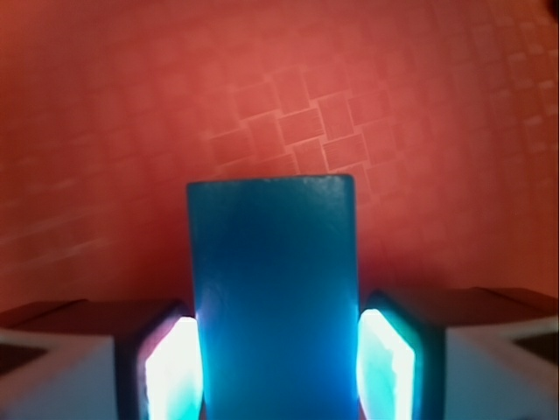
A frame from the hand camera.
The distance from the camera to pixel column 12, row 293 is 85 mm.
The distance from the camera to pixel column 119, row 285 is 87 mm.
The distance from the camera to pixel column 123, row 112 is 82 mm.
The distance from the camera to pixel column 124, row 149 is 83 mm.
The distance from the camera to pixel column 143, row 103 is 82 mm.
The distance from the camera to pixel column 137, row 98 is 82 mm.
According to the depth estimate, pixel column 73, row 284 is 87 mm from the camera.
